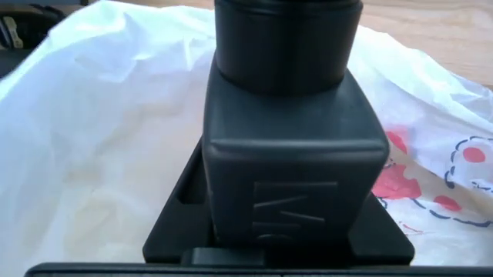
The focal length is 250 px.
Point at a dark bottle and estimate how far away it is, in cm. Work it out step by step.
Location: (295, 145)
Edge pixels: (204, 122), (378, 122)
Size in pixels = 378 - 204 = 174 px
Real size ≈ 3.7 cm
Distance from the camera = focal length * real size / size in pixels = 250 * 3.7 / 174 = 5.3 cm
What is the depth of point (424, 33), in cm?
30.9
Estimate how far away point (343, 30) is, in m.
0.051
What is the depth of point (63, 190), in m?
0.107
